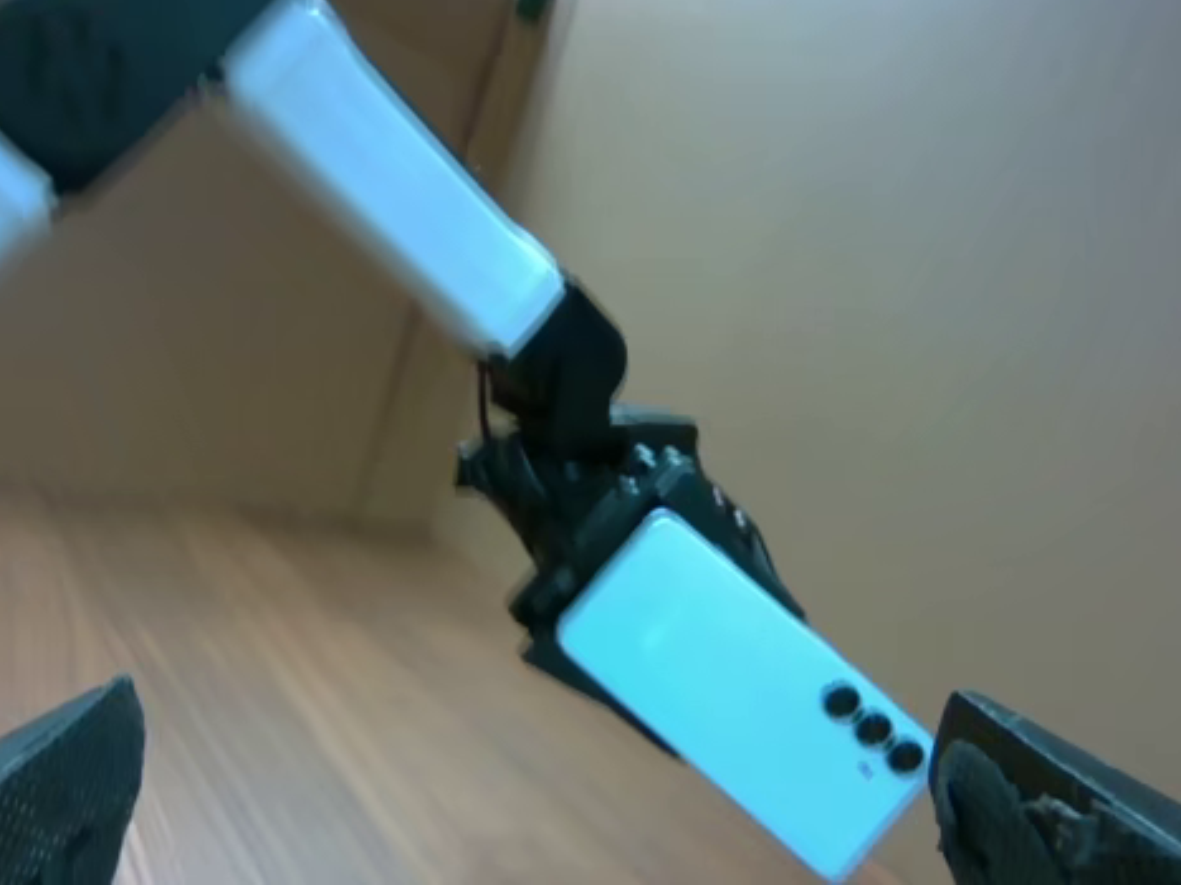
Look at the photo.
[request] How long is the phone, as best you can tell (inches)?
[reply] 5.9 in
[request] Does the phone fit in 1.6 in of space side to side? (Y/N)
[reply] N
